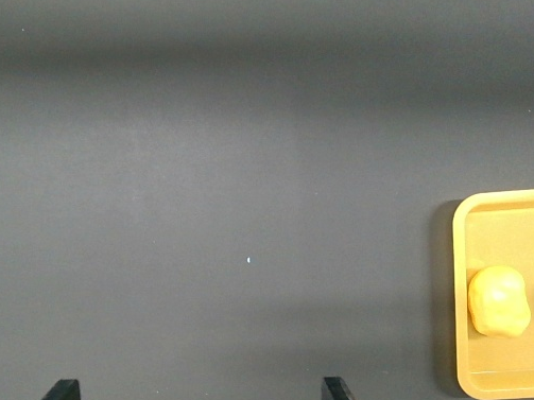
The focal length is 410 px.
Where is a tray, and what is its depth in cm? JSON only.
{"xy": [514, 228], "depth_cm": 53.0}
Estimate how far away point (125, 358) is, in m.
0.560
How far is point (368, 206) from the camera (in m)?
0.536
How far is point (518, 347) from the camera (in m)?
0.541
